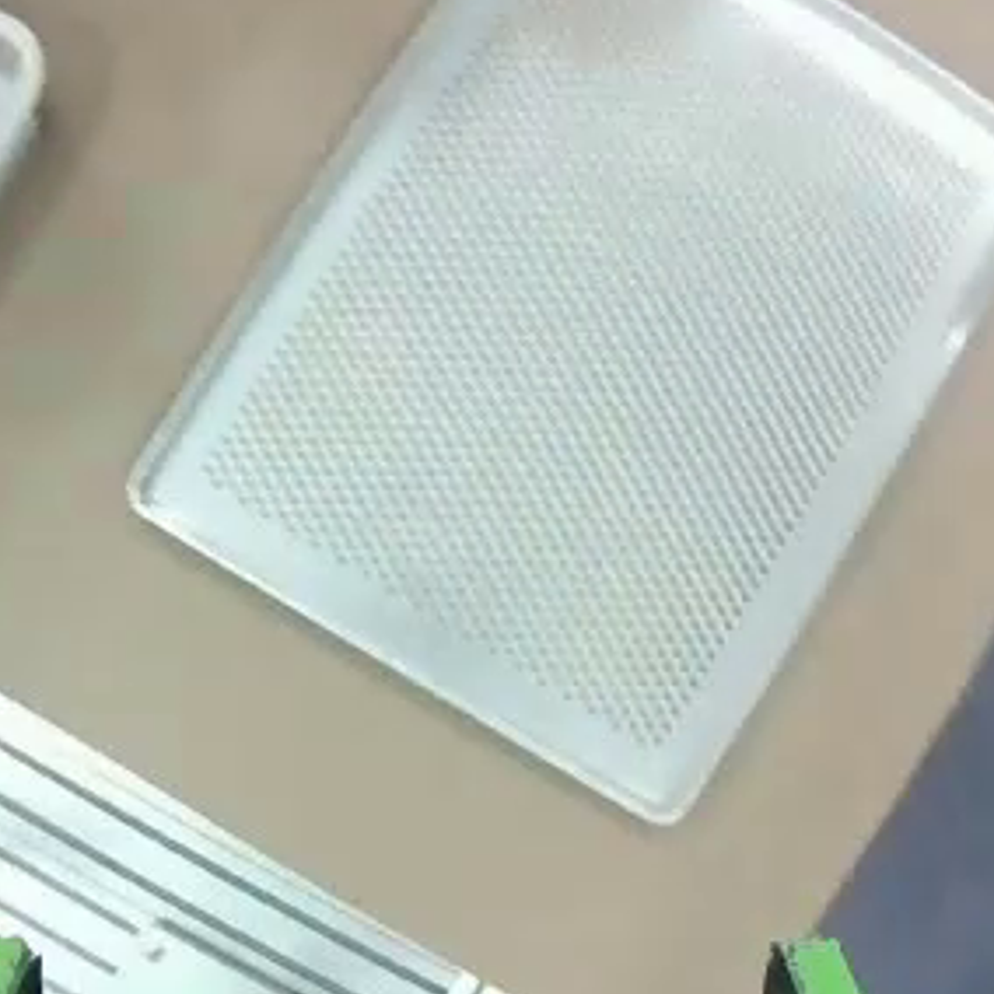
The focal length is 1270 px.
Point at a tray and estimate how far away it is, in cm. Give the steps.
Position in the image: (558, 400)
Edge pixels: (331, 160), (876, 495)
Span in pixels = √((876 − 331)² + (495 − 160)²) = 640 px
True span ≈ 31.0 cm
Distance from the camera = focal length × true span ÷ span in pixels = 1270 × 31.0 ÷ 640 = 61.5 cm
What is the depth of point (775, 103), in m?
0.586
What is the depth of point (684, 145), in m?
0.587
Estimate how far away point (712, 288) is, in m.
0.590
